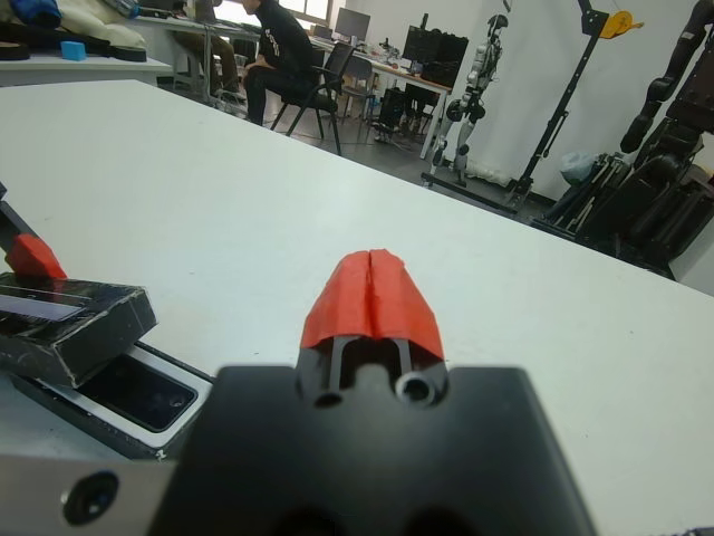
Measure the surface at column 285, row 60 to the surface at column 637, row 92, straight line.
9.1 ft
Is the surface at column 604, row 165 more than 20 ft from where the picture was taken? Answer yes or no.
no
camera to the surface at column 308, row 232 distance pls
1.3 ft
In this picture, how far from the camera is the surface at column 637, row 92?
8.4 ft
